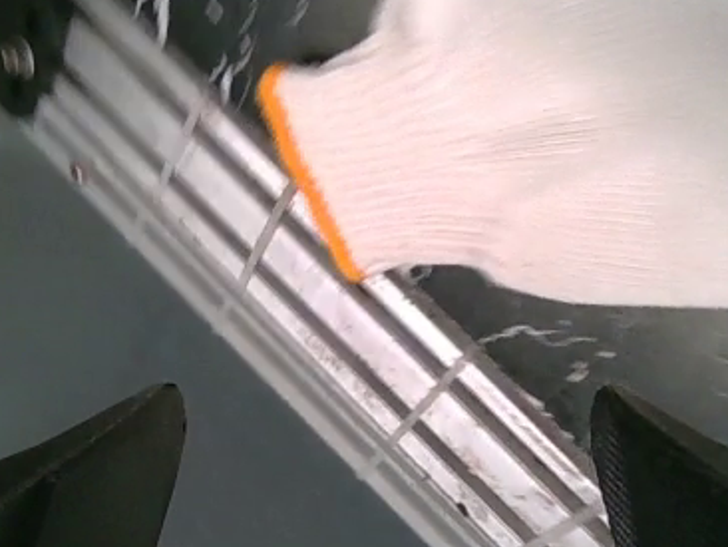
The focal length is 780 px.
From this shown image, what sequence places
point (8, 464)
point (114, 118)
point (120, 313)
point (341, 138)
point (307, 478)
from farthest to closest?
point (120, 313) > point (307, 478) > point (114, 118) > point (341, 138) > point (8, 464)

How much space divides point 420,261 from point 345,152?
0.04m

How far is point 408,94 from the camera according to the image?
9.25 inches

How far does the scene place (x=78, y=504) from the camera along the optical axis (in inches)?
3.95

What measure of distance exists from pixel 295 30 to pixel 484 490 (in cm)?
18.5

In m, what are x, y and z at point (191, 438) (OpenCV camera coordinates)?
(-0.087, 0.083, 0.396)

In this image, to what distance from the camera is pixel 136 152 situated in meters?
0.33

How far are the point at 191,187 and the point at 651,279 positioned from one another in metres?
0.19

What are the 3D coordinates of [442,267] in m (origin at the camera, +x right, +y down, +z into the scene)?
(0.027, -0.002, 0.270)

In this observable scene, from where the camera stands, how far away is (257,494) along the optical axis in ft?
1.27

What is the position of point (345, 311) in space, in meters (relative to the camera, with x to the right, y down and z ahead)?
(-0.007, 0.015, 0.306)

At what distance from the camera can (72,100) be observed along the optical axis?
0.34m

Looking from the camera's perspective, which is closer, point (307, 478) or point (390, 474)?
point (390, 474)

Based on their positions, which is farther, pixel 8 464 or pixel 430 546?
pixel 430 546

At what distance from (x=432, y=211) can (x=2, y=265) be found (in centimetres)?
28.0

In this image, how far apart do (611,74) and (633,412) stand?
11.1 cm

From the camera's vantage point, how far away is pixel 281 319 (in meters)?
0.33

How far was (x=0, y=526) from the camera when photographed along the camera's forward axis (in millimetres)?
82

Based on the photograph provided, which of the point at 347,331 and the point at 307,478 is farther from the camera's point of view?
the point at 307,478

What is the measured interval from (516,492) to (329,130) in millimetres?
154

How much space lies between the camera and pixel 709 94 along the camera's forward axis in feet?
0.63

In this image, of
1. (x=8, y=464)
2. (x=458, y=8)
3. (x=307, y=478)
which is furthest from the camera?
(x=307, y=478)

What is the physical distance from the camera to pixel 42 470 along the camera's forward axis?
3.87 inches
